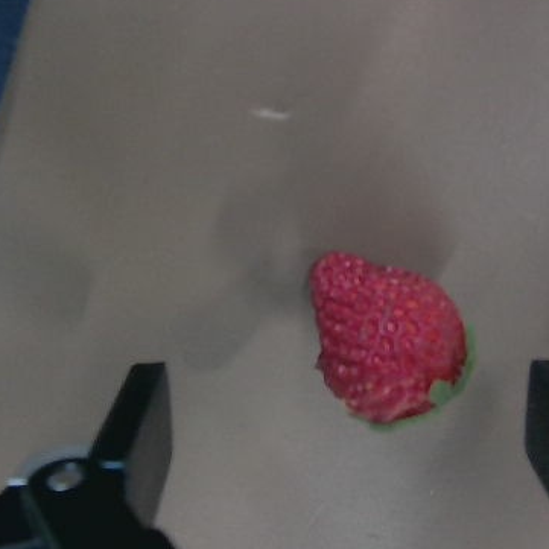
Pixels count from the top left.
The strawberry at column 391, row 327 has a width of 2.8 centimetres.
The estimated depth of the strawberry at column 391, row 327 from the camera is 13.8 centimetres.
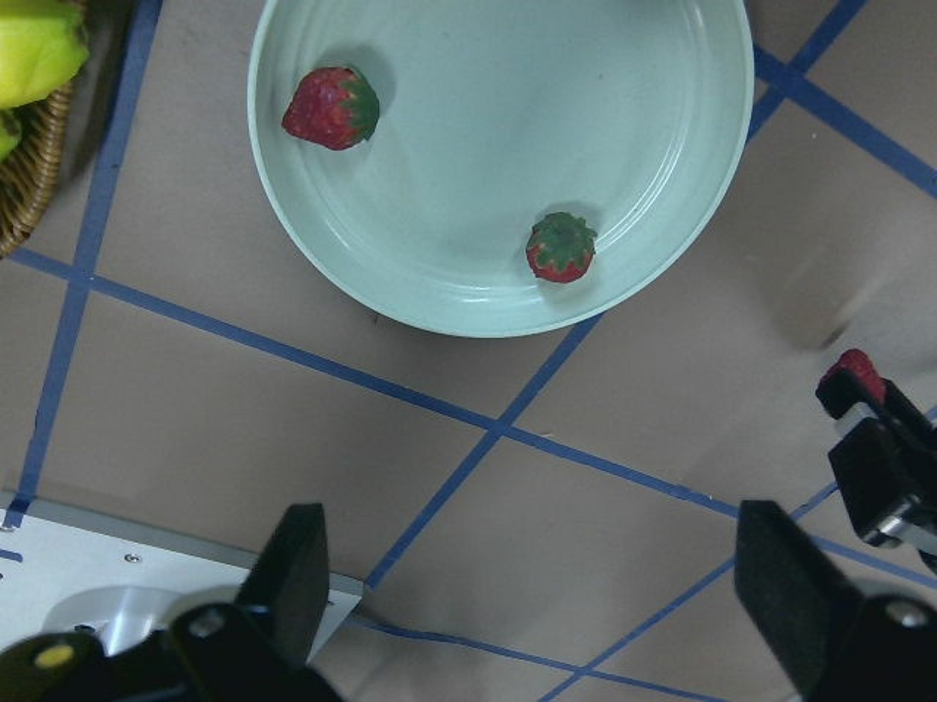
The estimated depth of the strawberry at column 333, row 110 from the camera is 25.3 centimetres.
